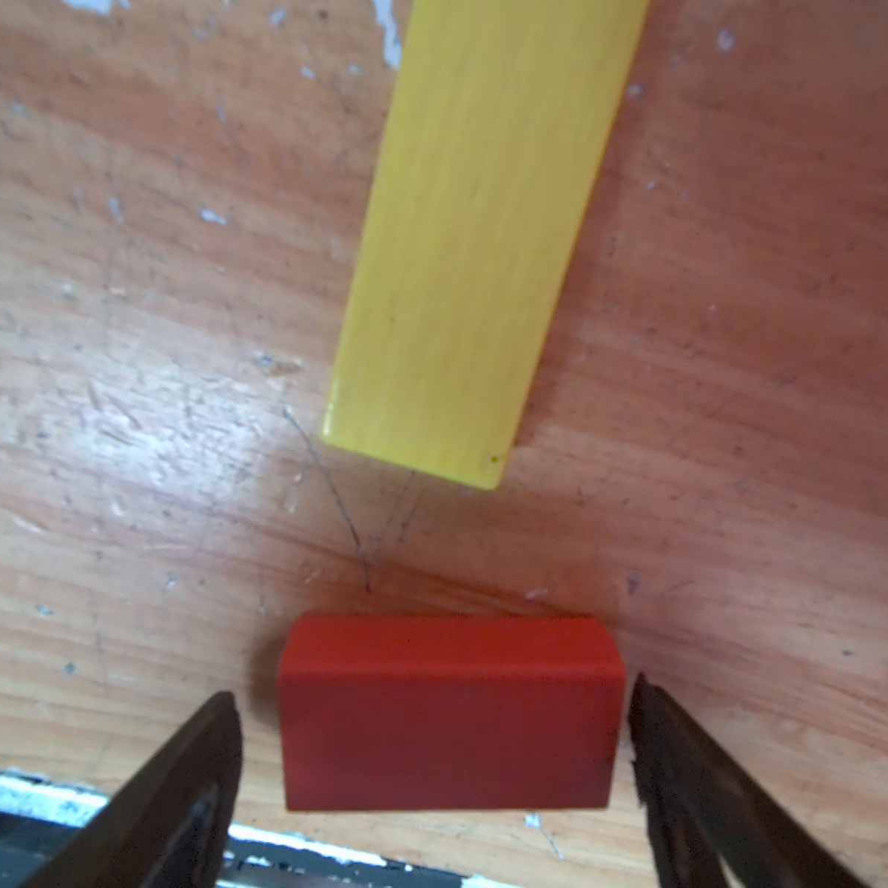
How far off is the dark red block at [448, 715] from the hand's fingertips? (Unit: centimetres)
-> 1.0 cm
